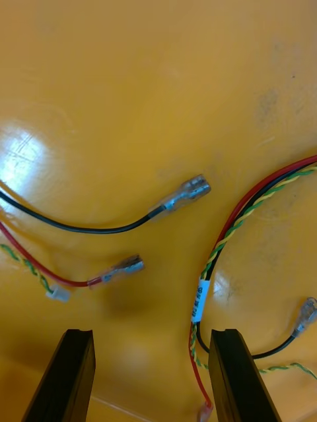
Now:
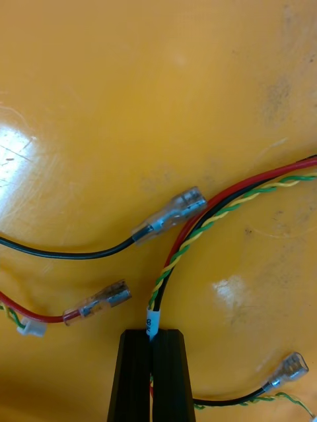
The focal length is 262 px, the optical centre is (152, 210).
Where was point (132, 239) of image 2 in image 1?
[148, 216]
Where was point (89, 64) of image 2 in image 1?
[121, 75]
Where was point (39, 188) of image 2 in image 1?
[73, 173]
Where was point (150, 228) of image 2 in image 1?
[163, 207]
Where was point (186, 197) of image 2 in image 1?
[193, 182]
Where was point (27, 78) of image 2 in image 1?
[71, 84]
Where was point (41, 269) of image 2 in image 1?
[69, 242]
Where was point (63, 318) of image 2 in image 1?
[87, 283]
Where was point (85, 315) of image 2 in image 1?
[106, 281]
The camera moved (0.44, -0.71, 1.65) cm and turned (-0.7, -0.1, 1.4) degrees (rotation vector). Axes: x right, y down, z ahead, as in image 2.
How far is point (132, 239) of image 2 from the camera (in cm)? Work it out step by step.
In image 1: (148, 216)
Lens distortion: small
Corrected for the turn = (148, 216) rotated by (0.7, 0.1, -1.4) degrees = (149, 213)
Disparity in y = 213 - 239 = -26 px
Pixels from centre = 213 - 210 = 3 px
Depth = (focal length * move down - pixels from centre * move ahead) / disparity = (262 * (-0.71) - 3 * 1.65) / (-26) = (-186.02 - 4.95) / (-26) = -190.97 / (-26) = 7.3 cm
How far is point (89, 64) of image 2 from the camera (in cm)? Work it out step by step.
In image 1: (121, 75)
Lens distortion: small
Corrected for the turn = (121, 75) rotated by (0.7, 0.1, -1.4) degrees = (118, 72)
Disparity in x = 118 - 89 = 29 px
Pixels from centre = 118 - 152 = -34 px
Depth = (focal length * move right - pixels from centre * move ahead) / disparity = (262 * 0.44 - (-34) * 1.65) / 29 = (115.28 - (-56.1)) / 29 = 171.38 / 29 = 5.9 cm
